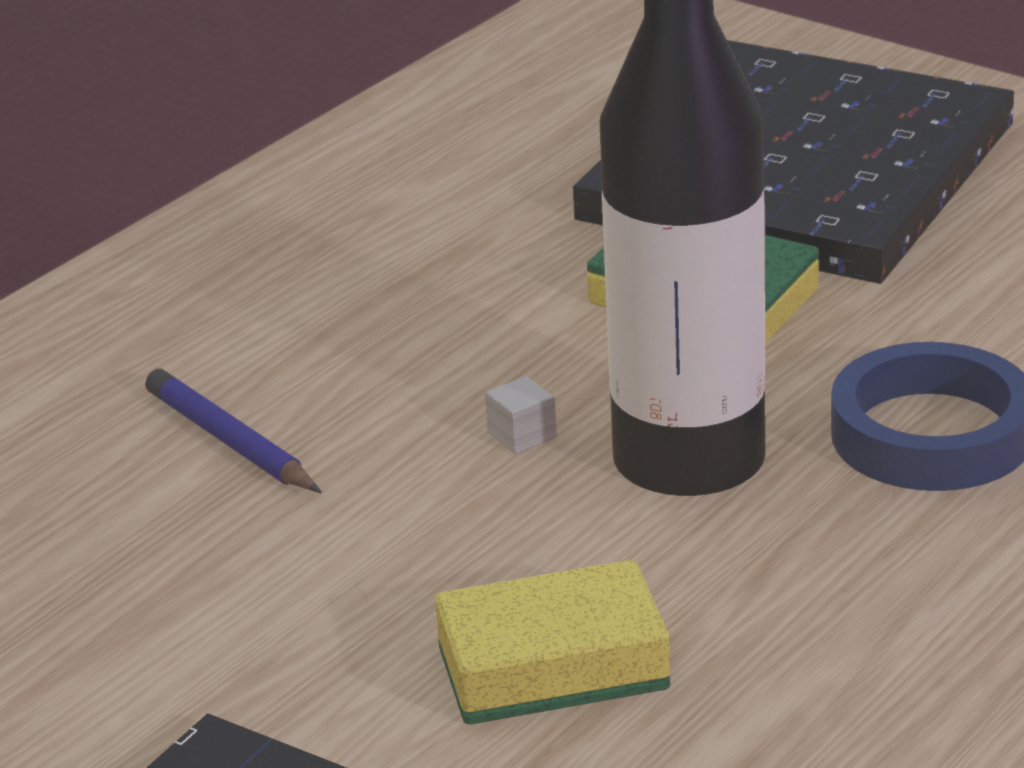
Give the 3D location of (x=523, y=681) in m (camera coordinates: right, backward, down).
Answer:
(0.005, -1.236, 0.129)

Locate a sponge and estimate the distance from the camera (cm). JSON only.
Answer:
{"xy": [552, 641], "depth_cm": 124.0}

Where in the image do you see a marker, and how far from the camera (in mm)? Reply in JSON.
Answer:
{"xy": [229, 429], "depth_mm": 1433}

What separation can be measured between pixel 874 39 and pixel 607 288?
0.516m

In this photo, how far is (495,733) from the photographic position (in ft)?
4.059

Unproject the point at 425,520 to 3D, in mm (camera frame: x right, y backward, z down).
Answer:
(-42, -1378, 66)

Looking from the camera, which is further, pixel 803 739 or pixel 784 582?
pixel 784 582

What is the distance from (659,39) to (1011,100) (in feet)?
1.528

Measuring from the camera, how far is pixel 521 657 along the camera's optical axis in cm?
123.1

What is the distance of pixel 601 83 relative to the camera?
1.774m

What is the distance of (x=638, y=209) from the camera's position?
1.308 metres

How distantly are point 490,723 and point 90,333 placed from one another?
413 millimetres

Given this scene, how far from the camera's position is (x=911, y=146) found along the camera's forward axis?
1631 millimetres

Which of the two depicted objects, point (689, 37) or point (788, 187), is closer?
point (689, 37)

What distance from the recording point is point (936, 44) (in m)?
3.581

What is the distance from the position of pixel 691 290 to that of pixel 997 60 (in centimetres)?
230.0

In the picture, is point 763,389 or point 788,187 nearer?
point 763,389

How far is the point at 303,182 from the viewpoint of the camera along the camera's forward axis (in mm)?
1682

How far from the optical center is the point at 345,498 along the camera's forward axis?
1398 millimetres
